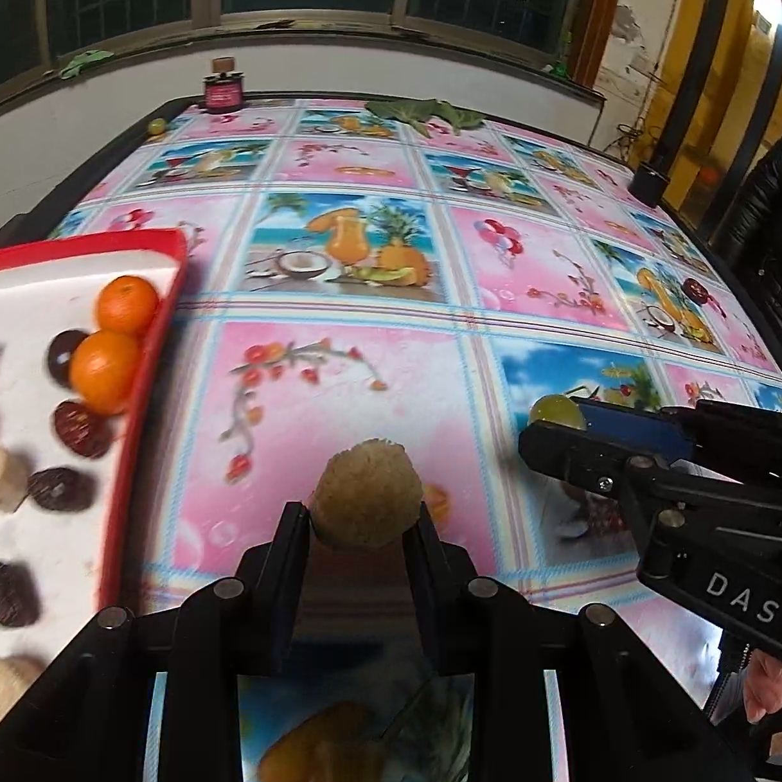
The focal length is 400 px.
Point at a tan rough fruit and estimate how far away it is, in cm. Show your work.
Position in the image: (366, 493)
Edges: (312, 522), (418, 474)
Apparent span = √((418 - 312)² + (522 - 474)²) = 116 px
Physical span ≈ 3.1 cm
Distance = focal length × physical span / apparent span = 400 × 3.1 / 116 = 10.7 cm
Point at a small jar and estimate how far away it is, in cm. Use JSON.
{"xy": [223, 91], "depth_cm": 40.5}
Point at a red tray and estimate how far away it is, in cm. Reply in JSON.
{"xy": [133, 440], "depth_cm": 13.2}
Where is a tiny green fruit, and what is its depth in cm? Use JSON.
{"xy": [156, 125], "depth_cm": 37.2}
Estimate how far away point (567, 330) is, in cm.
22.3
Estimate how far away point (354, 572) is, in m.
0.14
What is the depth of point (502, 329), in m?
0.21
